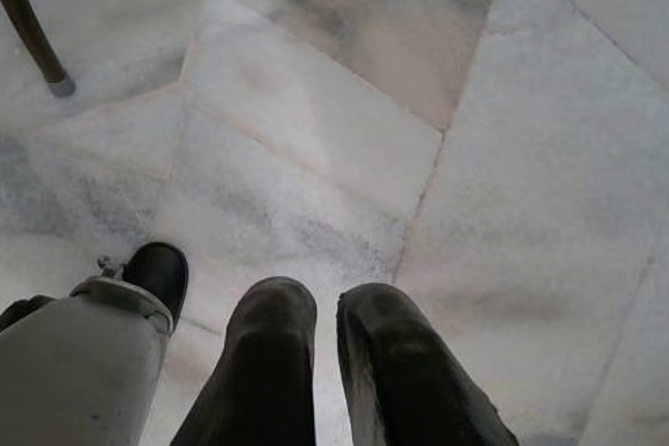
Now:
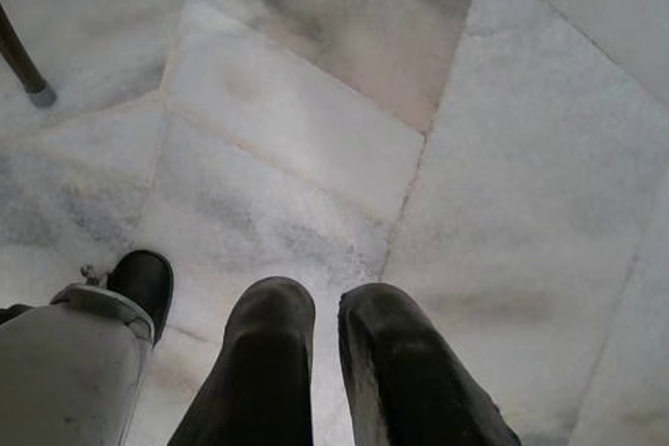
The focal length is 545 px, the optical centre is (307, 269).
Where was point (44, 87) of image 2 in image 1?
[63, 77]
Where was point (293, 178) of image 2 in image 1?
[310, 173]
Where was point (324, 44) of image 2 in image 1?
[344, 39]
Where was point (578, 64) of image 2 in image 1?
[598, 64]
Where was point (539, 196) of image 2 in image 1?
[555, 196]
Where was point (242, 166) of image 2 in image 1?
[260, 160]
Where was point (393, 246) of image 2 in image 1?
[408, 244]
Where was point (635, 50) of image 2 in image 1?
[656, 51]
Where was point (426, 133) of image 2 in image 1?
[444, 131]
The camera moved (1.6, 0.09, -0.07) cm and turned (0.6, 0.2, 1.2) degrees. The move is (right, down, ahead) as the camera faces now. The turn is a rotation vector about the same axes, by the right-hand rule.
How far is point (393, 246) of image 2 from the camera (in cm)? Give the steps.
In image 1: (408, 244)
Lens distortion: small
With the camera's turn undone = (408, 244) rotated by (-0.6, -0.2, -1.2) degrees = (406, 248)
Parallax in x = 406 - 393 = 13 px
Pixels from centre = 406 - 307 = 99 px
Depth = (focal length × move right - pixels from centre × move ahead) / parallax = (545 × 1.6 - 99 × (-0.07)) / 13 = (872 - (-6.93)) / 13 = 878.93 / 13 = 67.6 cm
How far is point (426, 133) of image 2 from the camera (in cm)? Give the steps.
In image 1: (444, 131)
Lens distortion: small
With the camera's turn undone = (444, 131) rotated by (-0.6, -0.2, -1.2) degrees = (439, 134)
Parallax in x = 439 - 426 = 13 px
Pixels from centre = 439 - 307 = 132 px
Depth = (focal length × move right - pixels from centre × move ahead) / parallax = (545 × 1.6 - 132 × (-0.07)) / 13 = (872 - (-9.24)) / 13 = 881.24 / 13 = 67.8 cm
